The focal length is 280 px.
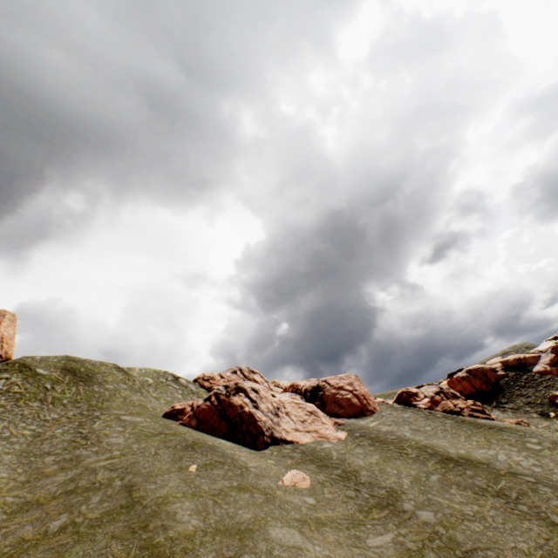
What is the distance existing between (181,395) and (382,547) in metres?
36.9

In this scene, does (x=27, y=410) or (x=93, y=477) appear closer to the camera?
(x=93, y=477)

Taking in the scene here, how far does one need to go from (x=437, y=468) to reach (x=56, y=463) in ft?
87.7

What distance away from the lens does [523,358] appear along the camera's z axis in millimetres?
46875

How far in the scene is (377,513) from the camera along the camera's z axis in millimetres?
16188

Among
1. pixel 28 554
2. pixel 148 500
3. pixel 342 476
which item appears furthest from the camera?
pixel 342 476

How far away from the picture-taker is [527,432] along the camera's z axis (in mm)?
26281

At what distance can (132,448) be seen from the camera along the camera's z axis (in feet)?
68.7

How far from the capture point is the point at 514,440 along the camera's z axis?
24.3m

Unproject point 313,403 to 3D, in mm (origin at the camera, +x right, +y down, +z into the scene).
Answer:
(4382, 15809, 35500)

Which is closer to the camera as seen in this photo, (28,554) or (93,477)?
(28,554)

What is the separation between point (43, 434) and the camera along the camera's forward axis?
23.1 meters

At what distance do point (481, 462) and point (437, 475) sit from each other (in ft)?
13.1

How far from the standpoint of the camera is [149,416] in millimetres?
28531

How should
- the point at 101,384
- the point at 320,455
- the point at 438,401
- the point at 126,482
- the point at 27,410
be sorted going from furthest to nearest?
the point at 438,401, the point at 101,384, the point at 27,410, the point at 320,455, the point at 126,482

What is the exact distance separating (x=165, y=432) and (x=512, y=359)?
54986 mm

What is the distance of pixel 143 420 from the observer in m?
27.3

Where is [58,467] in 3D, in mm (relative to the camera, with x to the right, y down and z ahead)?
(-14351, 12305, 18188)

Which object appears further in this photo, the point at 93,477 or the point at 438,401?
the point at 438,401

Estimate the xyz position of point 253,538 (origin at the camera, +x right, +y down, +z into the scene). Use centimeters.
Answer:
(-116, 1165, 1253)

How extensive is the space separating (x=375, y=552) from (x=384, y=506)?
3717 mm

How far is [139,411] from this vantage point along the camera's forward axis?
29438mm

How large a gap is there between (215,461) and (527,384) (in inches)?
1901
